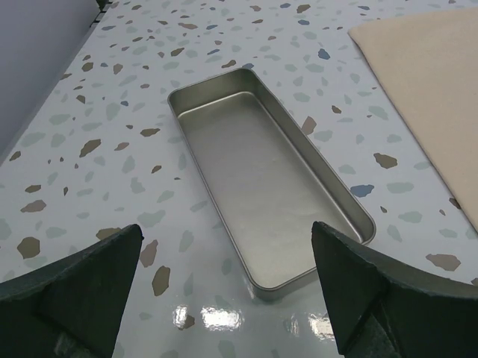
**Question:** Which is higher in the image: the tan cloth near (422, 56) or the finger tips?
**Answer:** the tan cloth near (422, 56)

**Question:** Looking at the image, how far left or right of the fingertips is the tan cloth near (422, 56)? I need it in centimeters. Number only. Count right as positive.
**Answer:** +20.5

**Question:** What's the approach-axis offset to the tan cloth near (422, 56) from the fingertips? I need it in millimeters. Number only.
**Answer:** 229

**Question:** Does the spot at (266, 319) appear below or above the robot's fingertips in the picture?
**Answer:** below

